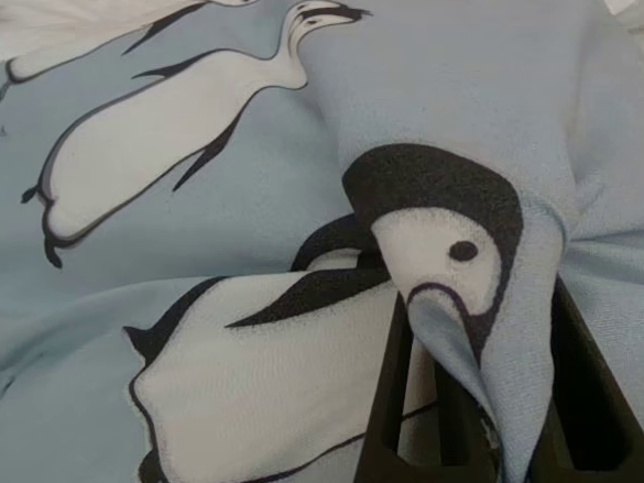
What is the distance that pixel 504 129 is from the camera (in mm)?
124

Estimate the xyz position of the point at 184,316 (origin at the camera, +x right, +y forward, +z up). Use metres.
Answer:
(-0.027, 0.147, -0.015)

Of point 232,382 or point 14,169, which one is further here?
point 14,169

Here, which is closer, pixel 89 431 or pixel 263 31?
pixel 89 431

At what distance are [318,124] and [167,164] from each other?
0.05 metres

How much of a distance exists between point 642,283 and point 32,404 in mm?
139

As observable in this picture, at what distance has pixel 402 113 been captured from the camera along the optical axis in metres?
0.13

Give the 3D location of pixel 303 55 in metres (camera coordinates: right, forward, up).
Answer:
(-0.004, 0.171, 0.043)

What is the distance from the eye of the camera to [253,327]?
135 mm

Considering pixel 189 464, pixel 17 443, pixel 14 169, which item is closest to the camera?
pixel 189 464

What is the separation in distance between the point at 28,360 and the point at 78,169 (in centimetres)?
5.8

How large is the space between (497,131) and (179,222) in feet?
0.27

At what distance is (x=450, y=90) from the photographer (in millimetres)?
135

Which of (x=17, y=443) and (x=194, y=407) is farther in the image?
(x=17, y=443)

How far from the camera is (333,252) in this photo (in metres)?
0.14

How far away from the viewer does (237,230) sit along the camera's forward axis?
161mm

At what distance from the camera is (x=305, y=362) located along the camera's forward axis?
12.4cm

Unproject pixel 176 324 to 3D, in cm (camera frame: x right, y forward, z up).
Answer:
(-2.9, 14.7, -1.7)

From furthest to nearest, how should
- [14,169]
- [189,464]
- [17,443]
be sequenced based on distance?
[14,169]
[17,443]
[189,464]

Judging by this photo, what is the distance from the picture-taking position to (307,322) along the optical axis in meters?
0.13

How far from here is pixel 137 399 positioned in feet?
0.46

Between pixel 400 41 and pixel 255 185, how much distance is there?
45mm

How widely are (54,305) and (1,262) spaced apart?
0.144ft
